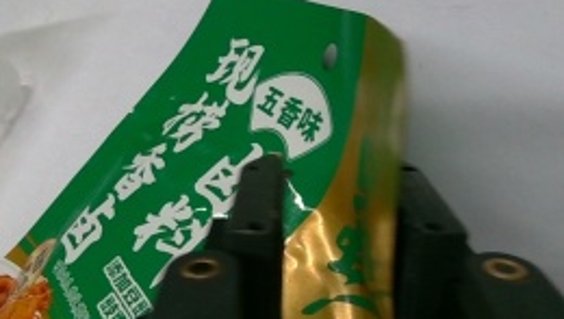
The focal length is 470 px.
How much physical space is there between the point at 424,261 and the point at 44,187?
0.648 feet

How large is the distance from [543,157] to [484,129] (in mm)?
16

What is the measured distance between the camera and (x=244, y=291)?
7.2cm

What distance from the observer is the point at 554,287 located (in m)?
0.064

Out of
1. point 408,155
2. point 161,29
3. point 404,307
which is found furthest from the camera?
point 161,29

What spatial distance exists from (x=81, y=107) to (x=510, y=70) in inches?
7.85

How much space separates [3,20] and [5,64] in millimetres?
152

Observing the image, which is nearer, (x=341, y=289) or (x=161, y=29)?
(x=341, y=289)

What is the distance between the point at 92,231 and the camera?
0.528 ft

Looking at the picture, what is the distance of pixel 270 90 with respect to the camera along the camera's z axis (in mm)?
153

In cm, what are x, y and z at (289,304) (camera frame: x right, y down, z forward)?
(0.1, 2.7, 8.7)

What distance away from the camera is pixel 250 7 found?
0.177m

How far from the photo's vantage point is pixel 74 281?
0.498 feet

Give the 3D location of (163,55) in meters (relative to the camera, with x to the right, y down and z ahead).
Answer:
(-0.055, -0.048, 0.222)

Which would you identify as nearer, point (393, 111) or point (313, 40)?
point (393, 111)

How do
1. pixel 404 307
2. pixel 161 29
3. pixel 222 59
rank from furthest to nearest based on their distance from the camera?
pixel 161 29
pixel 222 59
pixel 404 307

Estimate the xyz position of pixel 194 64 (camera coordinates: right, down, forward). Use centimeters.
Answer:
(-3.4, -3.6, 18.2)

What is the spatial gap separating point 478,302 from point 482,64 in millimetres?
84

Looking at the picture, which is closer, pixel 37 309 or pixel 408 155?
pixel 408 155

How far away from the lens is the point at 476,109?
0.403 feet

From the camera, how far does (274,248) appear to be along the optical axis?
0.244 feet

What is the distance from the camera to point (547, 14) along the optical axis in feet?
0.413

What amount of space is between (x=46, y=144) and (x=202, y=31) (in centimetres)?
11.2
